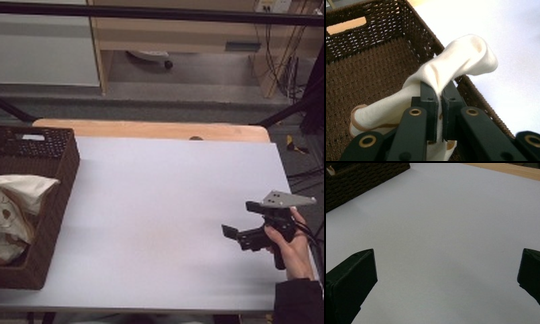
Question: Does the woven brown basket seen at [345, 77] appear deeper in the image than the surface at [469, 26]?
Answer: Nope

Question: As seen in the photo, which lies farther from the camera: the surface at [392, 120] or the surface at [515, 84]?
Answer: The surface at [515, 84]

Question: how far away is the surface at [407, 42] from the camera in this shot
In centimeters, please.
Answer: ~37.8 cm

Question: How far is the surface at [339, 22] from me, looking through this camera in centimeters?
Answer: ~27.1 cm

Question: camera to the surface at [364, 70] distance pls
In centimeters, please.
Answer: ~32.7 cm

Question: What distance separates the surface at [332, 17] from the camera in centimeters?
Answer: ~25.8 cm

Question: Could you work out the distance between the woven brown basket seen at [345, 77] and the surface at [392, 120] in centimeters?
Answer: ~25.5 cm

